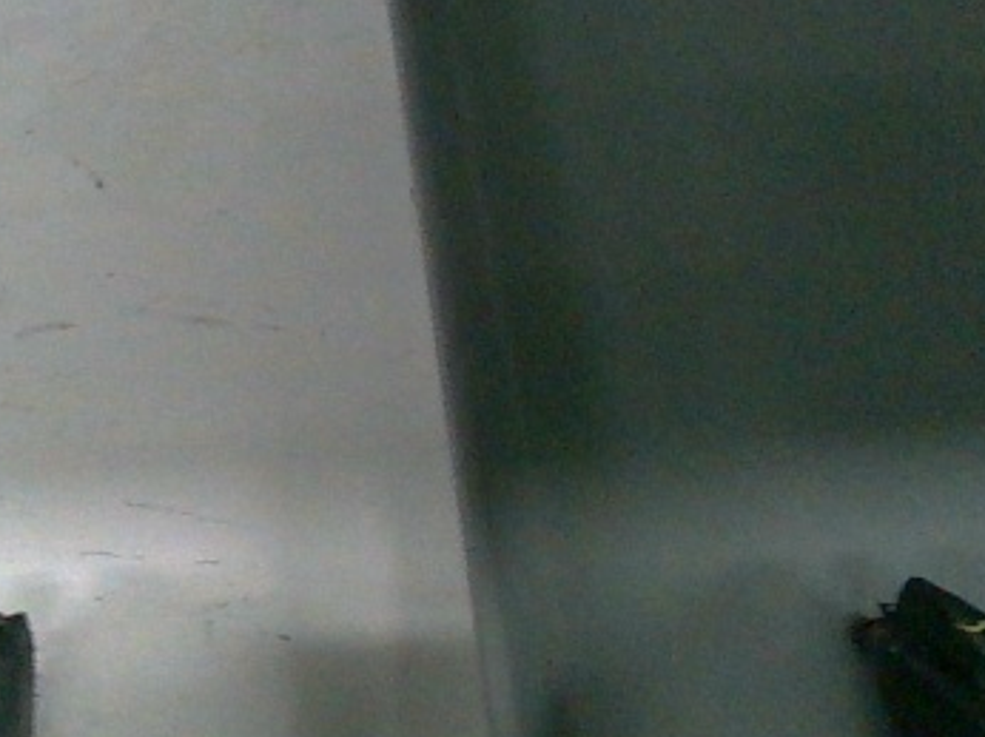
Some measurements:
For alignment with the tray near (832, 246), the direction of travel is right.
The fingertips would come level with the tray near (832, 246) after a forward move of 4 centimeters.
